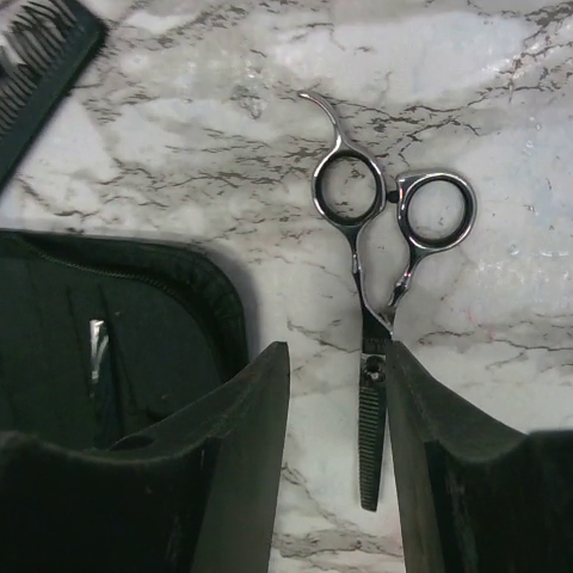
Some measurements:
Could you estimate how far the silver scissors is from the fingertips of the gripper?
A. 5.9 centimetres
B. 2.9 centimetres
B
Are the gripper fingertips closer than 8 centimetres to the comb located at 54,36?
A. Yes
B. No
B
